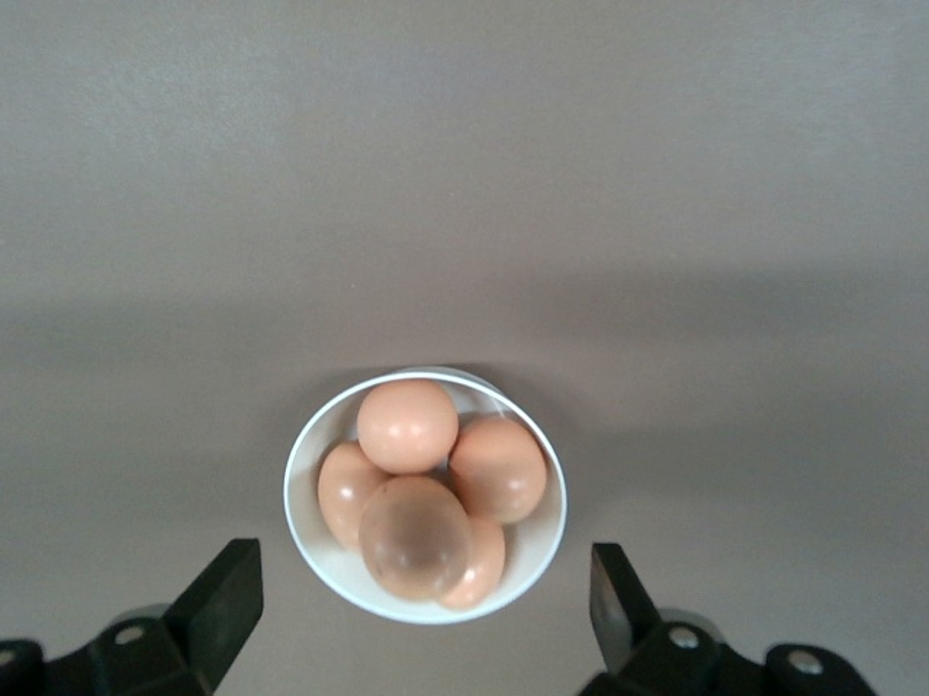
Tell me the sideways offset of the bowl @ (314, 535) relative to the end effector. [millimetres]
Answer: 58 millimetres to the left.
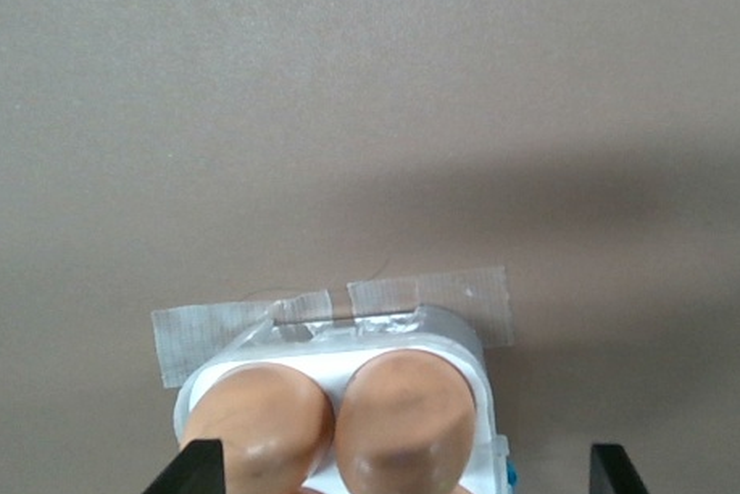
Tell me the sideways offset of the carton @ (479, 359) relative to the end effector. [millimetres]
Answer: 20 millimetres to the right.
